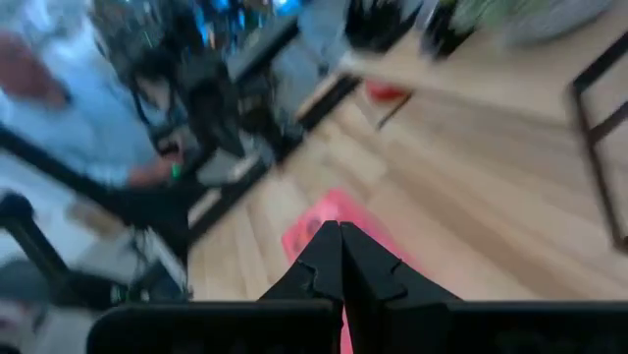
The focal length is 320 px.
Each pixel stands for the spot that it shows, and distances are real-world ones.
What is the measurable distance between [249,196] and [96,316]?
0.492 meters

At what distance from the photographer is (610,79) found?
0.651ft

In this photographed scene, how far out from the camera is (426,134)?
508mm

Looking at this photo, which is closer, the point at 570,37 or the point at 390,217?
the point at 570,37

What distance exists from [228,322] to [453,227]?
1.243 ft

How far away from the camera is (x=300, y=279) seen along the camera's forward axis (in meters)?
0.065

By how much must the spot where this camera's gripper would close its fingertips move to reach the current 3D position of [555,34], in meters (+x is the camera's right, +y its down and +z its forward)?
(0.176, -0.129, 0.132)

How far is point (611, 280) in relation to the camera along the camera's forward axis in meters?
0.251

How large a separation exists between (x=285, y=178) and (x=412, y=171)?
12.72 inches

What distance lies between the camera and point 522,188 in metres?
0.346

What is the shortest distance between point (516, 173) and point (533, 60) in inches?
6.12

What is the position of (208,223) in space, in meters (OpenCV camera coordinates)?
(-0.267, 0.113, 0.816)

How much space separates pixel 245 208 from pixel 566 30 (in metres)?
0.641

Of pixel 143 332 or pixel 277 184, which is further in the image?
pixel 277 184

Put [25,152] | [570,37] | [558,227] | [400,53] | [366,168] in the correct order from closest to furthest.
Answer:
[570,37]
[558,227]
[400,53]
[366,168]
[25,152]

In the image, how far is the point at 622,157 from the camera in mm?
303

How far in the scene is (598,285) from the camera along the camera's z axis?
0.254m

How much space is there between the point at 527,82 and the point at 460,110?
0.266 meters

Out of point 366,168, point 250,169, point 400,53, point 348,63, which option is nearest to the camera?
point 400,53

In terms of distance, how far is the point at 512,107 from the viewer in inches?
9.20

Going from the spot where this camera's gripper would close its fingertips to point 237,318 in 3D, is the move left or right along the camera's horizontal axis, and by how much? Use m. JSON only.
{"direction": "left", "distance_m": 0.019}

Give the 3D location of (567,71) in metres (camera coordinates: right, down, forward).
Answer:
(0.179, -0.076, 0.221)

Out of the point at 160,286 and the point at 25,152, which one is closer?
the point at 25,152

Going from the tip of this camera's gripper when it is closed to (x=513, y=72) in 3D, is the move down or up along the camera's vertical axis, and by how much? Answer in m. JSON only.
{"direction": "up", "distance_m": 0.105}

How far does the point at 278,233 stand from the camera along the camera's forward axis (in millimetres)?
592

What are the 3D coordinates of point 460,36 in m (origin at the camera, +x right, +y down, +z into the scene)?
(0.152, -0.146, 0.324)

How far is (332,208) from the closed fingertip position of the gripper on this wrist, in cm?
42.1
